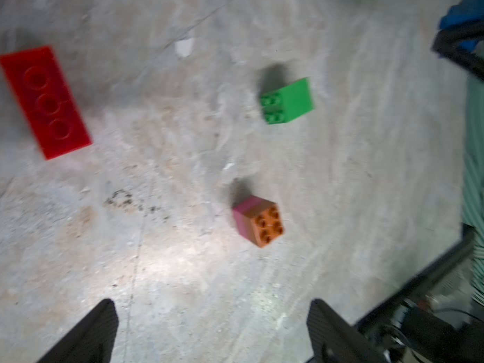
1. how far to strafe and how far to raise or lower to aim at the long brick
Give it in millimeters.
left by 114 and up by 57
2. How far ahead of the fingertips is the long brick, measured along the gripper's pointing direction? Give it in millimeters. Leave out the unit.
101
